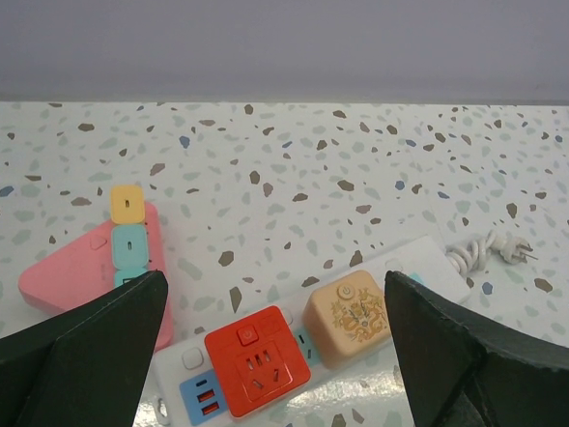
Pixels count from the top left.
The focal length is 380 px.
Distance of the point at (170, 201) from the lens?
~16.9 inches
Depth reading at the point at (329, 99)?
~21.7 inches
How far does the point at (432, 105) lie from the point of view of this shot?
~22.4 inches
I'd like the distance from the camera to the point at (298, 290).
~15.2 inches
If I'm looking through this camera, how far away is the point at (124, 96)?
~20.4 inches
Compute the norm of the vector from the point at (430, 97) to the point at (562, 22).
~7.7 inches
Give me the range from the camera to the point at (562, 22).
~20.2 inches
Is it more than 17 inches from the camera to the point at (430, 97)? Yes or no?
Yes
